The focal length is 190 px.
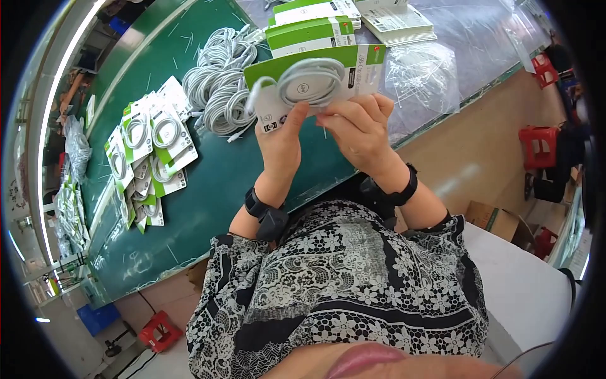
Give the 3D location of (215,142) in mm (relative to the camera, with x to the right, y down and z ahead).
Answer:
(-211, -105, 431)

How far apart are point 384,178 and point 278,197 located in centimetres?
16.4

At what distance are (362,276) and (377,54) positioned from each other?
0.29 metres

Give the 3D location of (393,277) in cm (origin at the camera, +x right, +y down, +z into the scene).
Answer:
(11.2, 11.3, 19.9)

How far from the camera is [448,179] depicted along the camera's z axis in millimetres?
2025

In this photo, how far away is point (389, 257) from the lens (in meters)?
0.22

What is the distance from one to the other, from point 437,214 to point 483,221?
3.946ft

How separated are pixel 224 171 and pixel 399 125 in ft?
1.34

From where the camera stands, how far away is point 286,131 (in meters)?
0.24

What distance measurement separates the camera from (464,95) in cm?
32.2

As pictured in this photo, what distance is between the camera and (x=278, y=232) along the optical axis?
277 mm

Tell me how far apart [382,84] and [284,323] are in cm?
46.0

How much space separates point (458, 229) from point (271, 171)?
345 mm

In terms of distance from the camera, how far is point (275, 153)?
26.0 centimetres

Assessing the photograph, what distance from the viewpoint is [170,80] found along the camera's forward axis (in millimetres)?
419

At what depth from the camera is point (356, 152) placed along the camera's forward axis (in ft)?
0.75

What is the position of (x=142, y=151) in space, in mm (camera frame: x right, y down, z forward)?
(-411, -86, 368)

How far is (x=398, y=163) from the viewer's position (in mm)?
268
